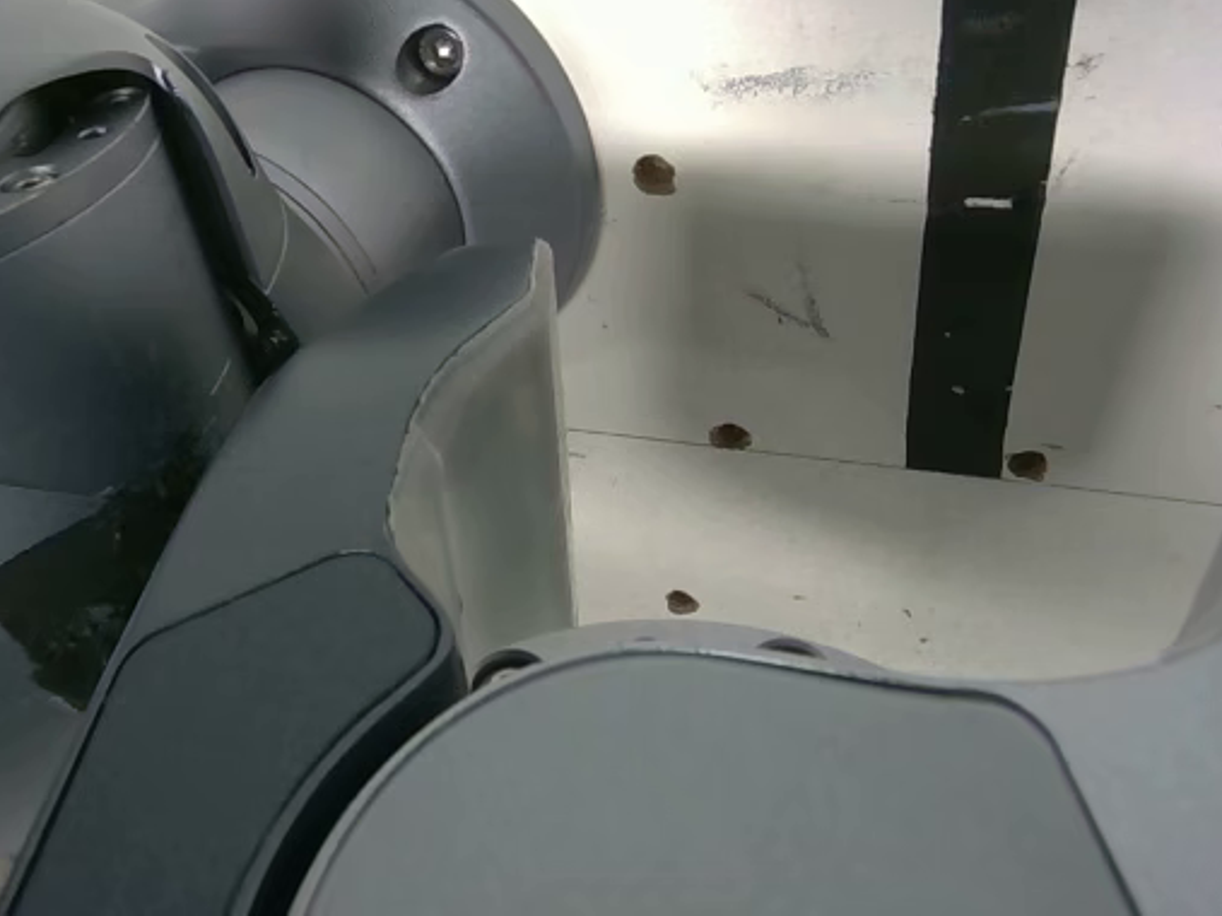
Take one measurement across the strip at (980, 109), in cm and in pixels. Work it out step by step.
Actual span: about 2.0 cm
Opposite edges: (936, 103), (1055, 120)
Apparent span = sqrt((1055 - 936)^2 + (120 - 103)^2) = 120 px
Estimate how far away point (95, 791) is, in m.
0.06
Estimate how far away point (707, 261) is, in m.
0.20
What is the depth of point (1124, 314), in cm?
17.6
